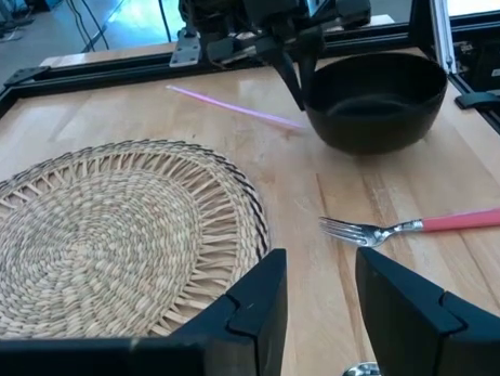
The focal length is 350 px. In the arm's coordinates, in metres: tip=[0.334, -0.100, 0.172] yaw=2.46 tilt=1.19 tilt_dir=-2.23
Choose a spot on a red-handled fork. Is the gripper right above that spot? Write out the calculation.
Red-handled fork: at (364, 234)
Going straight down, the gripper lands: below the picture
Error right in the picture ~ 0.053 m
Error up in the picture ~ 0.157 m
Picture right, in the arm's axes = (cos(yaw), sin(yaw)) = (cos(2.46), sin(2.46)) = (-0.777, 0.630)
Picture up, in the arm's axes = (-sin(yaw), cos(yaw)) = (-0.630, -0.777)
Move = error right * picture right + error up * picture up = 0.053 * (-0.777, 0.630) + 0.157 * (-0.630, -0.777) = (-0.140, -0.089) m
Target = tip + move = (0.334, -0.100) + (-0.140, -0.089) = (0.194, -0.189) m
Length of the move = sqrt((-0.140)**2 + (-0.089)**2) = 0.166 m
Lined up (within 0.02 m)? 0.166 >= 0.02, so no
